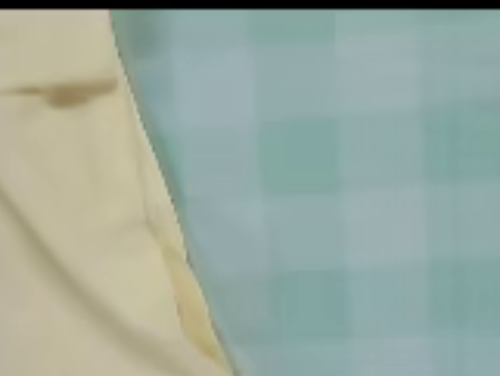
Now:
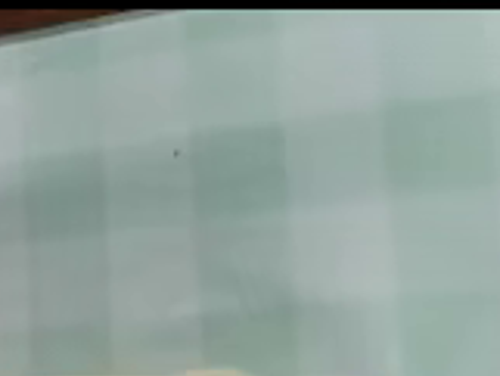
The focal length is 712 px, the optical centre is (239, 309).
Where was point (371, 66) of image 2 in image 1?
out of view
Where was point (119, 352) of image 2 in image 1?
out of view
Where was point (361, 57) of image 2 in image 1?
out of view
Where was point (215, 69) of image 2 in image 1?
out of view
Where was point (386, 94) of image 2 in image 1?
out of view
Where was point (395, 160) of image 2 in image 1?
out of view
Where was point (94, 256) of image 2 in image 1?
out of view
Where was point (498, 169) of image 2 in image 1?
out of view
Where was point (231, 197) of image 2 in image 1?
out of view
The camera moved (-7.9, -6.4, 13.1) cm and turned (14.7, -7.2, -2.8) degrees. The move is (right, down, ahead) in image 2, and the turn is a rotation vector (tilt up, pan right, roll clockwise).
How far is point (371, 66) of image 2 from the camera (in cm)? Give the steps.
In image 1: out of view, so can't triangulate
Depth by eye ≈ 27.9 cm
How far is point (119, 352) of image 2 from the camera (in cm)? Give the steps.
In image 1: out of view, so can't triangulate
Depth by eye ≈ 30.0 cm
